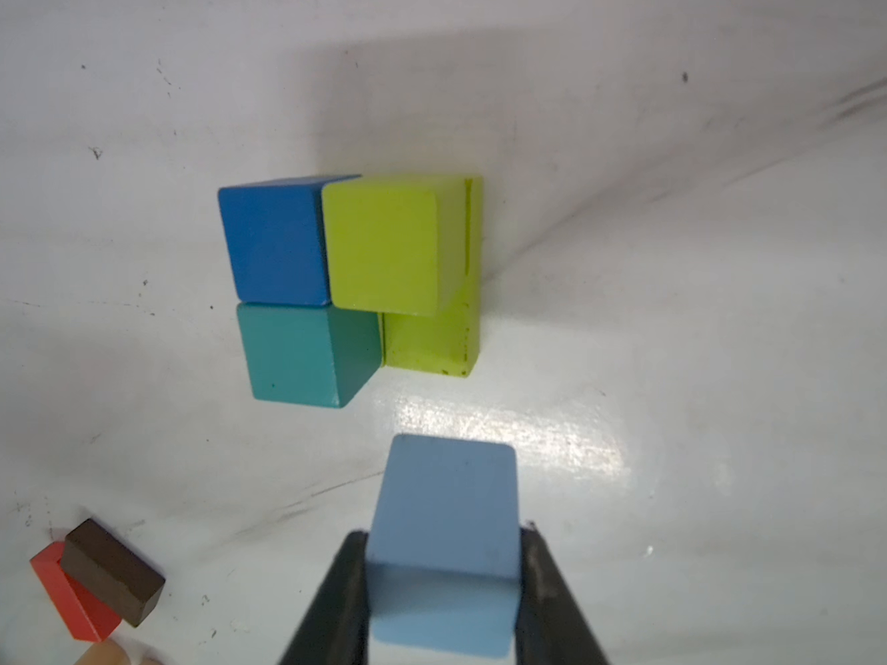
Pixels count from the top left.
Measured point to point, the blue cube at pixel column 274, row 228 and the red oblong block at pixel column 91, row 620 are 31.5 centimetres apart.
Measured point to point, the teal cube at pixel column 314, row 350 and the light-blue block at pixel column 442, row 550 are 6.2 centimetres apart.
The true width of the light-blue block at pixel column 442, row 550 is 2.9 centimetres.
In this image, the depth of the teal cube at pixel column 314, row 350 is roughly 12.5 centimetres.
